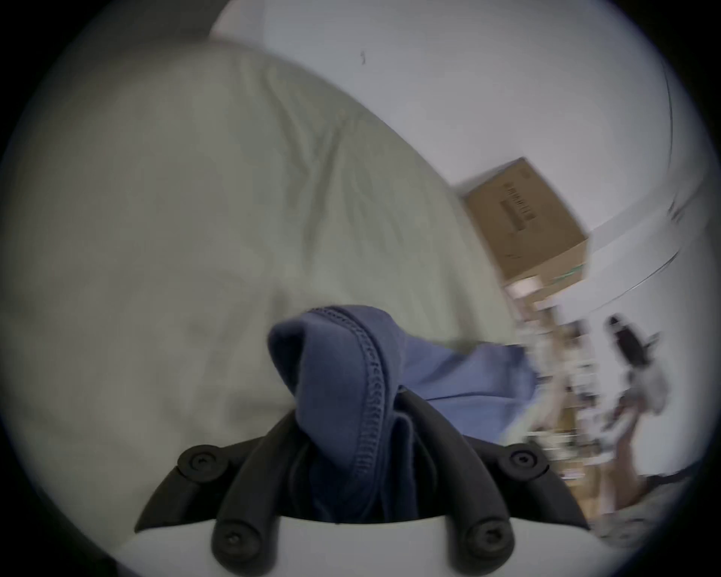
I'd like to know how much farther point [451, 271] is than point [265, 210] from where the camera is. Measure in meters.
0.231m
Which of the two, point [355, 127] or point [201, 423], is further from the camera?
point [355, 127]
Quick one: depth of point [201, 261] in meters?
0.123m
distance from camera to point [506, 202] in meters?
0.905m
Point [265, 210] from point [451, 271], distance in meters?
0.358m
